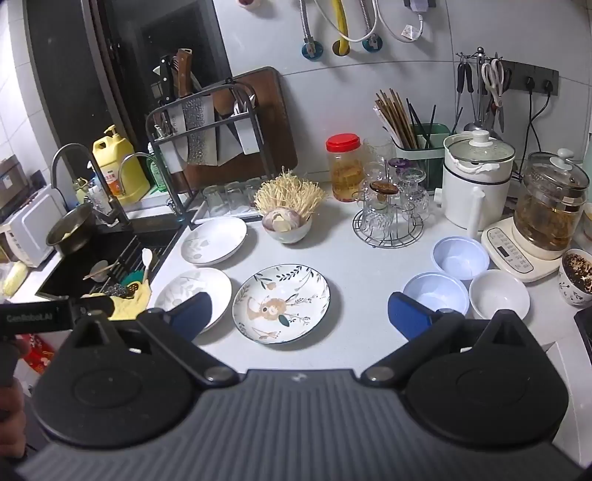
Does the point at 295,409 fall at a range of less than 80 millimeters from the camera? Yes
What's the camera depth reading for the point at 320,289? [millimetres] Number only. 499
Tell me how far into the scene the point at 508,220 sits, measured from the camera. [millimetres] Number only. 496
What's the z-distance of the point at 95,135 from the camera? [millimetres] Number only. 939
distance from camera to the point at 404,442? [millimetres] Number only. 35
